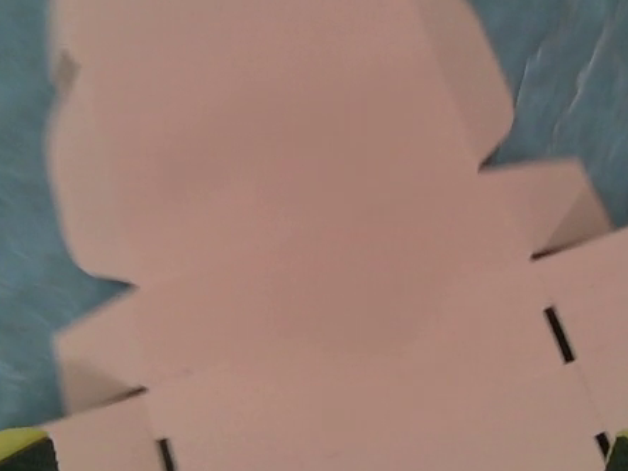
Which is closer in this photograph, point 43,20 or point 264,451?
point 264,451

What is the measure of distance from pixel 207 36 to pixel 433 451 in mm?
186

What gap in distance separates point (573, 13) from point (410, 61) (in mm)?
85

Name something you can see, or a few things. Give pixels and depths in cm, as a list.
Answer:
- pink paper box blank (336, 266): 20.7 cm

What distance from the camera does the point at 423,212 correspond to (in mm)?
210

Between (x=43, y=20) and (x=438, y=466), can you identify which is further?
(x=43, y=20)

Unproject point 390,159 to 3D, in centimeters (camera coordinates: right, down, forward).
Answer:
(3.0, -3.0, 21.7)

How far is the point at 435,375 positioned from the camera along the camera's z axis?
19.3cm

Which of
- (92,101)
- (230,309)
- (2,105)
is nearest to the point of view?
(230,309)

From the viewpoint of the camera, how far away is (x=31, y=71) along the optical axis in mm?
269

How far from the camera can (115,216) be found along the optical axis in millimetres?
224

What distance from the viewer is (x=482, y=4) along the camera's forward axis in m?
0.252

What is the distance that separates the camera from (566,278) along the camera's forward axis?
0.194m

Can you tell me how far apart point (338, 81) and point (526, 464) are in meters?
0.159

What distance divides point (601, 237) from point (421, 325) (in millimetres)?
71

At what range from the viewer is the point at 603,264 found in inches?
7.52

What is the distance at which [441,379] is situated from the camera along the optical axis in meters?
0.192

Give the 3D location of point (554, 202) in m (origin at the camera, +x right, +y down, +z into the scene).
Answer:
(0.094, -0.013, 0.212)
